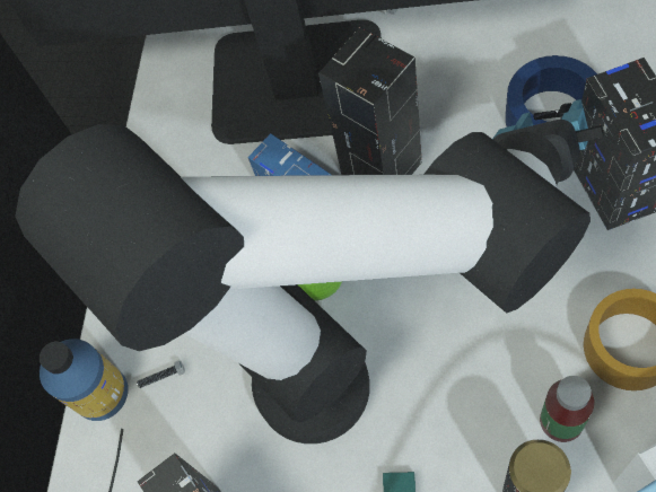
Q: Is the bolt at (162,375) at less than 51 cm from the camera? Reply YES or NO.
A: NO.
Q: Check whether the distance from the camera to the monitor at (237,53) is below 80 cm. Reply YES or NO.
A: NO.
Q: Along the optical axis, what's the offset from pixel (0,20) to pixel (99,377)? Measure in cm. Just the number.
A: -138
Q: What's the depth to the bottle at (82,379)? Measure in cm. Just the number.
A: 91
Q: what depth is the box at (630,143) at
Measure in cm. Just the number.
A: 88
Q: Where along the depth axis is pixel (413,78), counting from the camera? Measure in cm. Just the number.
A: 93
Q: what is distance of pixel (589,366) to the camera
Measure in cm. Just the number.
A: 96
